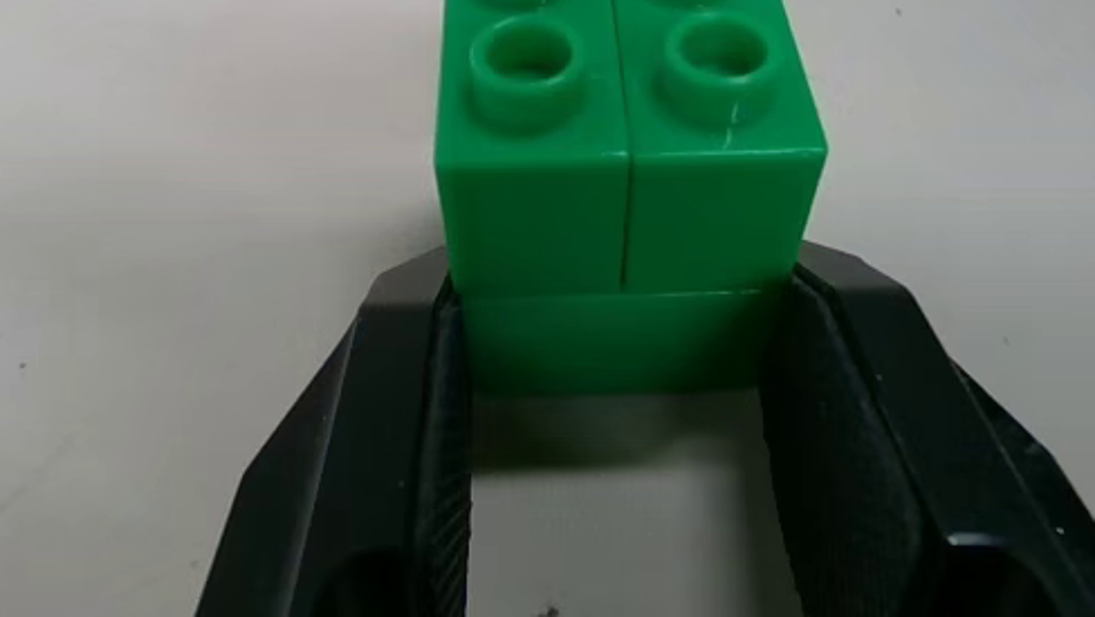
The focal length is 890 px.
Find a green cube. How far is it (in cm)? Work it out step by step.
Pixel: (613, 113)
Endpoints: (434, 152), (826, 146)
Span in the image = √((826 − 434)² + (152 − 146)²) = 392 px
Actual span ≈ 3.3 cm
Distance = focal length × actual span / span in the image = 890 × 3.3 / 392 = 7.5 cm
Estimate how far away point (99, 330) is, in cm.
10.1
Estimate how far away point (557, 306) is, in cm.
8.8
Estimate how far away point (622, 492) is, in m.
0.083
